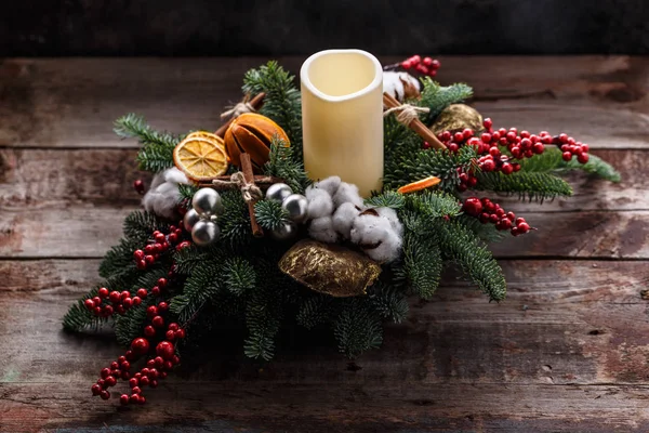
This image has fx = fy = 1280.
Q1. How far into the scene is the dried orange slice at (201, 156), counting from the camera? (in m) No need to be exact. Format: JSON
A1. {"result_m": 1.23}

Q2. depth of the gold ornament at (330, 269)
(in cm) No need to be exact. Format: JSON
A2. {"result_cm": 112}

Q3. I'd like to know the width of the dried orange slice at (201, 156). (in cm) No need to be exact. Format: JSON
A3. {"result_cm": 5}

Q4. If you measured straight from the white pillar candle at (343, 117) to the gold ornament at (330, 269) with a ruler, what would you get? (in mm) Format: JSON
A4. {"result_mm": 137}

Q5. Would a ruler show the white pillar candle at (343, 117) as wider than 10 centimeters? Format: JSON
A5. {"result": false}

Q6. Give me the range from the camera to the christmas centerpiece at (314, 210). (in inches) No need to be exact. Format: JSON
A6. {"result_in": 46}

